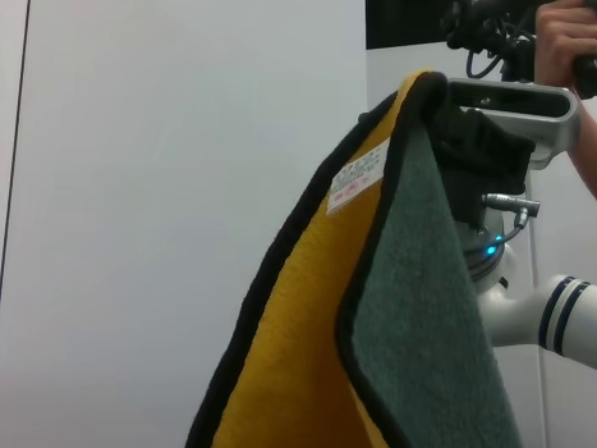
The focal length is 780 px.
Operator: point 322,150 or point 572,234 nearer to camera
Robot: Between point 322,150 and point 572,234, the one that comes first in depth is point 322,150.
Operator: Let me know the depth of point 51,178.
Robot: The distance between the lens and point 51,178 is 867 millimetres.
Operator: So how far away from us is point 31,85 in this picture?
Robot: In camera coordinates, point 31,85 has a depth of 897 millimetres.
